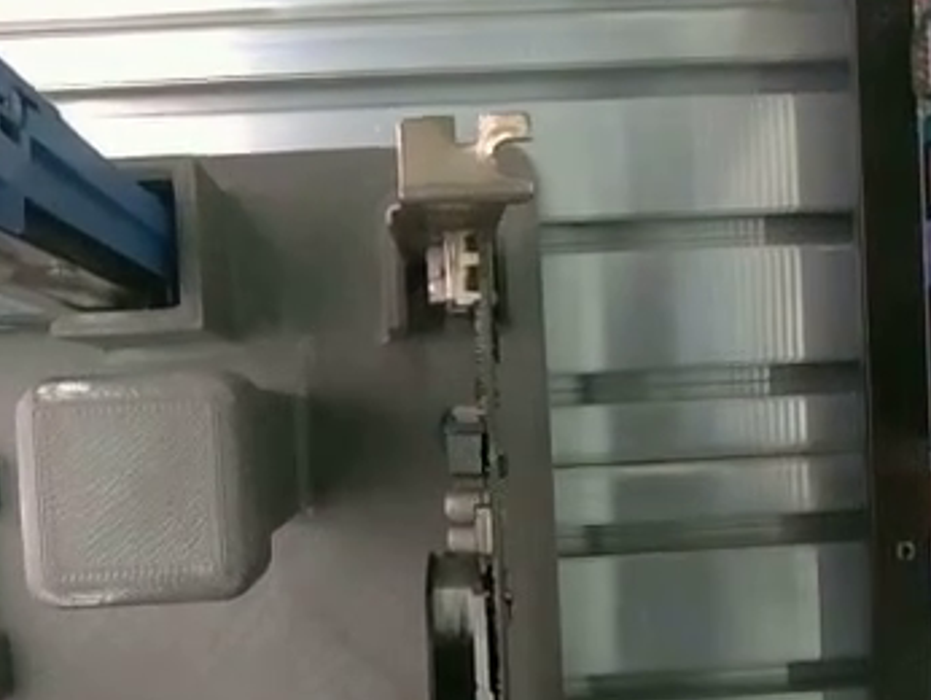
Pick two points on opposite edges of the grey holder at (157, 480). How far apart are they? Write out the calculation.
True size ≈ 2.8 cm
Edges: (153, 376), (165, 602)
Size in the image = √((165 - 153)² + (602 - 376)²) = 226 px
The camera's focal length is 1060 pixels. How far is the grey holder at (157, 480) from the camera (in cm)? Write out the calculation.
Distance from the camera = focal length · true size / size in the image = 1060 · 2.8 / 226 = 13.1 cm
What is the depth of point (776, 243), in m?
0.278
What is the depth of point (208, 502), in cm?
13.0
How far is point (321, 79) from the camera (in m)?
0.275
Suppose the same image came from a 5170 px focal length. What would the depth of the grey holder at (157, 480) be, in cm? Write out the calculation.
Distance from the camera = focal length · true size / size in the image = 5170 · 2.8 / 226 = 64.1 cm
